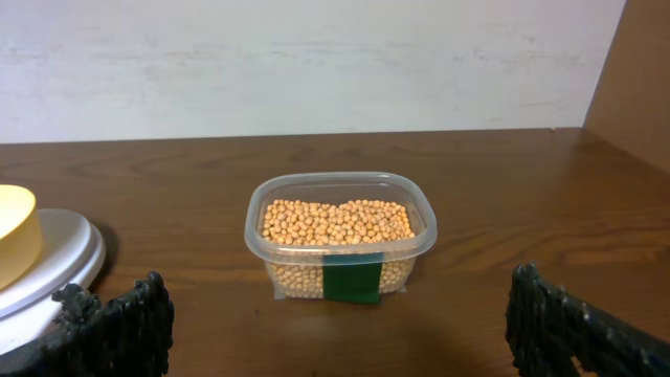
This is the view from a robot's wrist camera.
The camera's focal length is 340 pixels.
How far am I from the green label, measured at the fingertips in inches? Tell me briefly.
Approximately 7.3 inches.
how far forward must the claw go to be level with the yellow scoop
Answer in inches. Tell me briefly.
It's 6.0 inches.
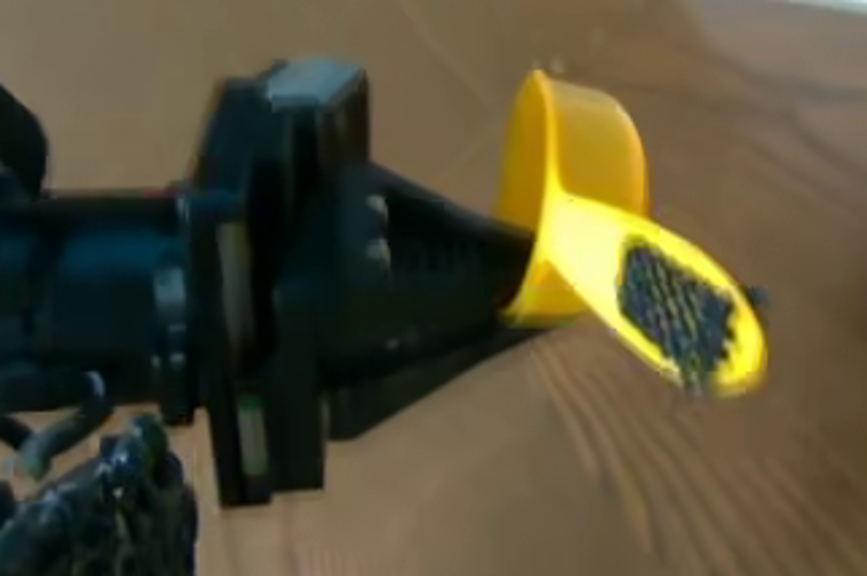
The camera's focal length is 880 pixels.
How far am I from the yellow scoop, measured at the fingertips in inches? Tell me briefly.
Approximately 2.8 inches.
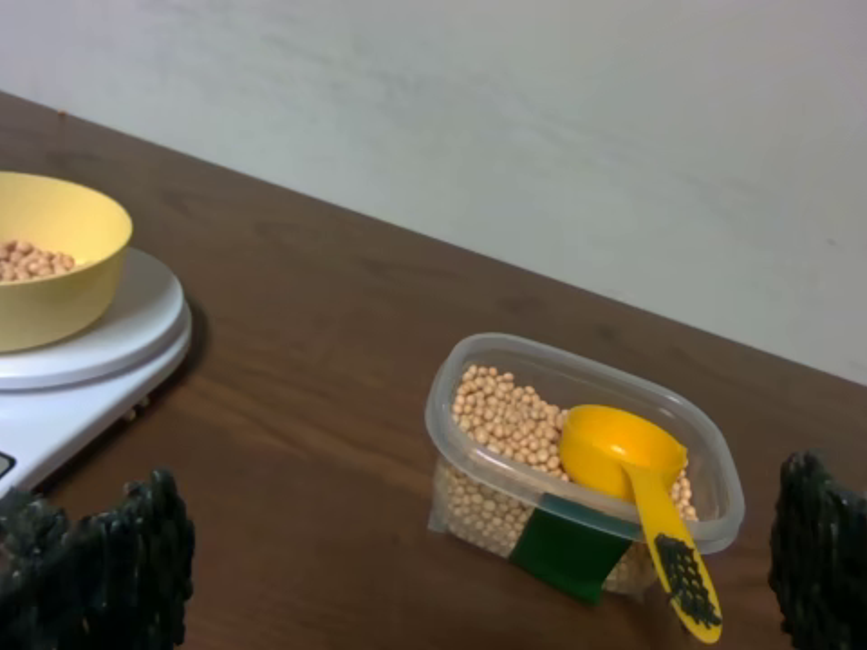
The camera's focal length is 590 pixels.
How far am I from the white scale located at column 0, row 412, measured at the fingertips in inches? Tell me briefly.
Approximately 10.7 inches.
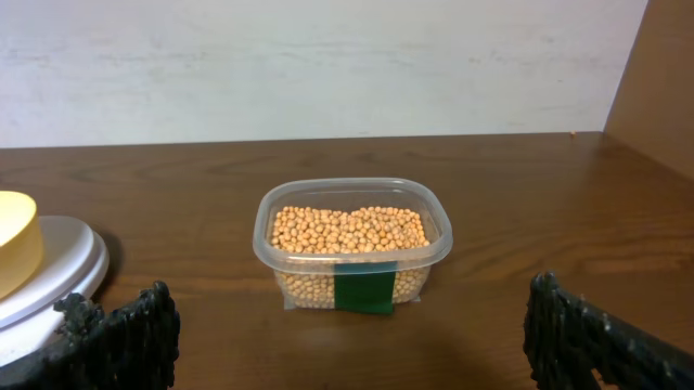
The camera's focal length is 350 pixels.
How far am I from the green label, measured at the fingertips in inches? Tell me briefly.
Approximately 7.3 inches.
